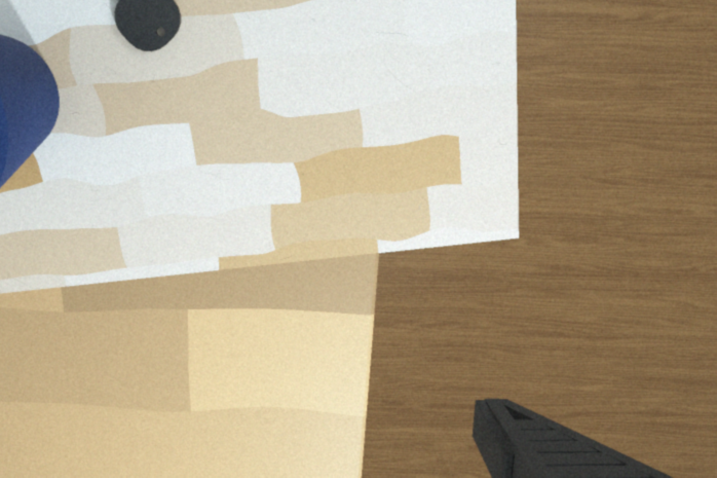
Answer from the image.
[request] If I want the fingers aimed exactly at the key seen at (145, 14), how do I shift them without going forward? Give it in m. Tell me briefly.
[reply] 0.049 meters left and 0.078 meters up.
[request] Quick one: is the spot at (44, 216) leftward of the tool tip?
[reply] yes
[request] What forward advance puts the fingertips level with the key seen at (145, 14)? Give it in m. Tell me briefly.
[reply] 0.193 meters ahead.
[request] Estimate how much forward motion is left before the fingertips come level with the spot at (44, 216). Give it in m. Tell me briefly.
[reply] 0.198 meters.
